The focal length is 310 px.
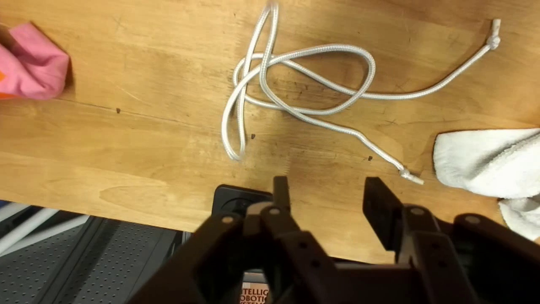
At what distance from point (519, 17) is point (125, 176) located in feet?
1.504

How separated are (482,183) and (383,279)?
31.5cm

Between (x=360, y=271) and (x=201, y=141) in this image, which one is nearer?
(x=360, y=271)

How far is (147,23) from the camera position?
12.28 inches

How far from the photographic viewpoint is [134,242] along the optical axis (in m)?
1.207

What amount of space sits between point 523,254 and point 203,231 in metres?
0.105

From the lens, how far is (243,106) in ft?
1.105

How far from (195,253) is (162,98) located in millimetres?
277

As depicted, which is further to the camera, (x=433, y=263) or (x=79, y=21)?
(x=79, y=21)

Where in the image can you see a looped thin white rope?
[388,96]

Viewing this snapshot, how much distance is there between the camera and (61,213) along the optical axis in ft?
3.676

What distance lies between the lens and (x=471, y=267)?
114mm

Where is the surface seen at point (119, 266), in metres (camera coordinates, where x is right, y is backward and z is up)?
(-0.537, -1.095, -0.399)

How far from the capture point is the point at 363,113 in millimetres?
343

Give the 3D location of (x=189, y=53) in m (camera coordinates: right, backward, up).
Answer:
(-0.085, -0.323, 0.104)

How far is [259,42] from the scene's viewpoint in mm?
316

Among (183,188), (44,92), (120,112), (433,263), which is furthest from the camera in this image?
(183,188)

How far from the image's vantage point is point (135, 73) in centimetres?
33.2
